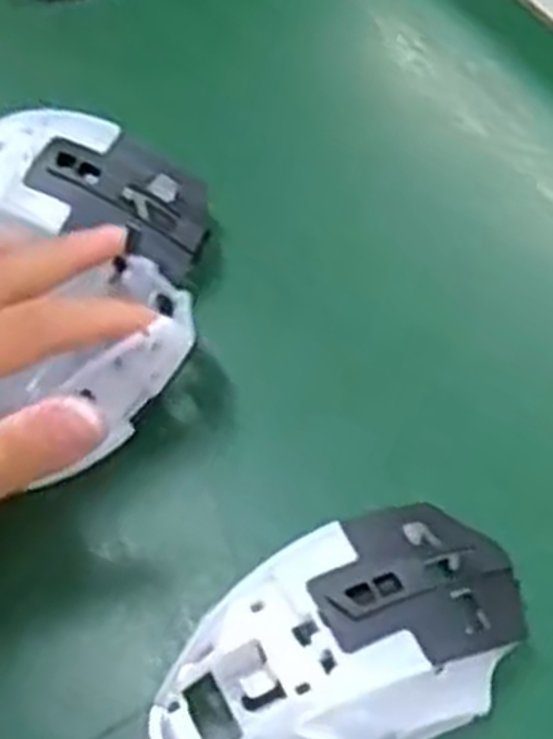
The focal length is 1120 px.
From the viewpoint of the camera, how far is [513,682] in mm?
324

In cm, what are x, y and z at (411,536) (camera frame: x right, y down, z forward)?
(4.0, 5.0, 32.9)

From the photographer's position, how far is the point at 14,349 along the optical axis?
0.339 metres

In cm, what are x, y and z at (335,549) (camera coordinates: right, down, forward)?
(1.7, 5.3, 32.1)

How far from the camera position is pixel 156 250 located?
1.348ft

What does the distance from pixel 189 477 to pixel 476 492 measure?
3.86 inches

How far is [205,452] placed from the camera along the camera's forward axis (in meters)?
0.390

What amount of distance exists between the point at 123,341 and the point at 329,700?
131 mm

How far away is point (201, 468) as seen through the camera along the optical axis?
386 millimetres

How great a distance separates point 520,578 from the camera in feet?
1.123

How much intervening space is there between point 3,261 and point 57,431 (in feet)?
0.221

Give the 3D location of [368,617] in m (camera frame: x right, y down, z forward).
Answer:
(0.026, 0.069, 0.306)

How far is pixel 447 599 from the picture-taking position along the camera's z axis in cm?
31.8

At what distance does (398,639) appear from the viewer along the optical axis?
305mm

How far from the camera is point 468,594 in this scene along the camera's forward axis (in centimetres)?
32.2
